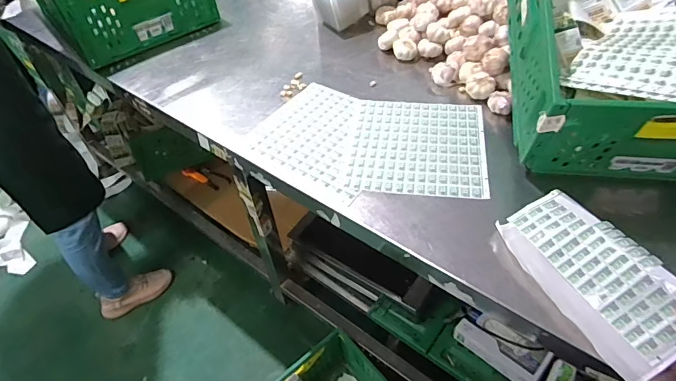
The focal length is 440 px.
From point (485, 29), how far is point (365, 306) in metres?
0.824

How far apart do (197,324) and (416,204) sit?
105.1 centimetres

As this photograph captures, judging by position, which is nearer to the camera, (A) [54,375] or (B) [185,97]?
(B) [185,97]

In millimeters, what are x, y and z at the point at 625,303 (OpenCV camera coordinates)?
(397, 155, 605)

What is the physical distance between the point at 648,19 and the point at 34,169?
146.1 centimetres

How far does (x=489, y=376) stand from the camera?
111.6 cm

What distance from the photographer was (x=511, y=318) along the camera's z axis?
0.665 meters

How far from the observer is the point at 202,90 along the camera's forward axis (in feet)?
3.586

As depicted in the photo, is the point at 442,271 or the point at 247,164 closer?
the point at 442,271

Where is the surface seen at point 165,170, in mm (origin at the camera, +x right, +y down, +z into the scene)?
(-639, -75, 1609)

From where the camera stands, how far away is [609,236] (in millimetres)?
646

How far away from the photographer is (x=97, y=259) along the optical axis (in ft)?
4.426

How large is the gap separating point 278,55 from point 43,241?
131.5 centimetres

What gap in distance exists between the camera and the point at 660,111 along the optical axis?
23.87 inches

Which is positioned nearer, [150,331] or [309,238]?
[309,238]

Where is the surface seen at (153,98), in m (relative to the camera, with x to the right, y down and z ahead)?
(-0.457, -0.228, 1.076)

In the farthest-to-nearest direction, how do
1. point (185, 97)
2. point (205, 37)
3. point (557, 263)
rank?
point (205, 37) > point (185, 97) > point (557, 263)

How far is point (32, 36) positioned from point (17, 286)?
3.045ft

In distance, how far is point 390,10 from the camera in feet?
3.902

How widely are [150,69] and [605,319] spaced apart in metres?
1.158

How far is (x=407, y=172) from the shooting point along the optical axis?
83.4 centimetres

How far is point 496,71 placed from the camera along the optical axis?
3.135ft

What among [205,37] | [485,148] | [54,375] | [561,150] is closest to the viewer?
[561,150]
